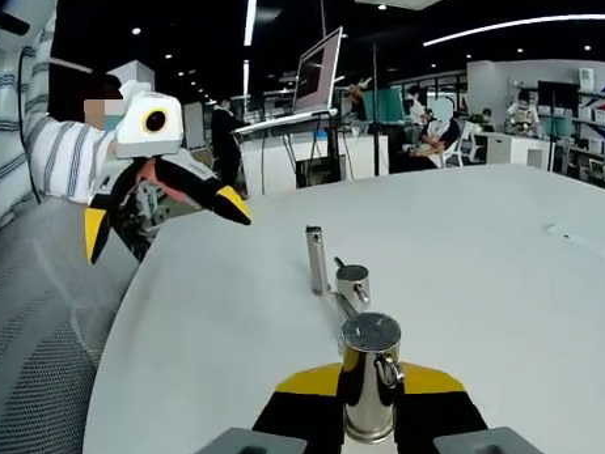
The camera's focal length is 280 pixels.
The range from the camera to the surface at (519, 359) is 0.13 m.
Of the surface at (527, 122) and the surface at (428, 147), the camera is farther from the surface at (527, 122).
From the camera's viewpoint, the farther of the surface at (528, 76) and the surface at (410, 296) is the surface at (528, 76).
